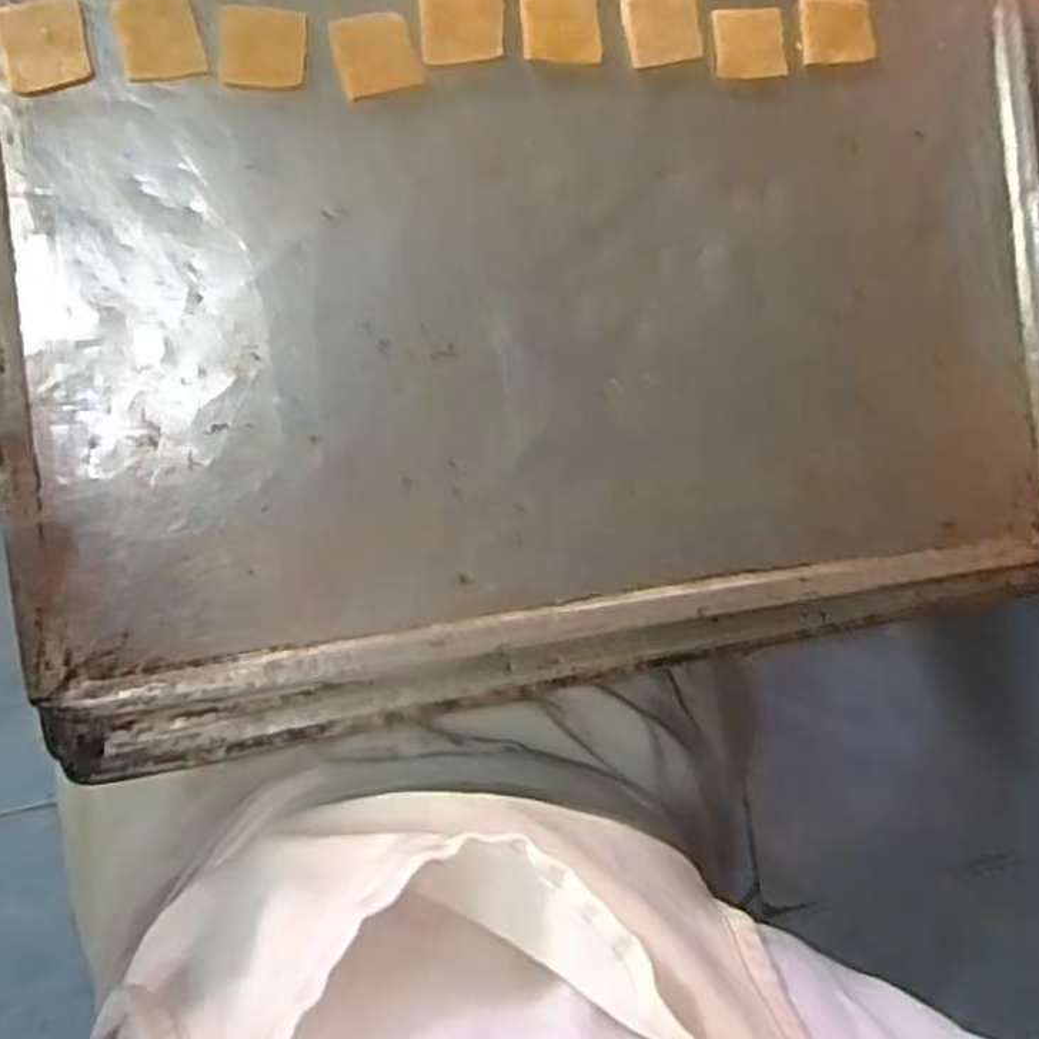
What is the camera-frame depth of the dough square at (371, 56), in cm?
36.3
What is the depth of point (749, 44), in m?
0.384
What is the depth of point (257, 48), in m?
0.354
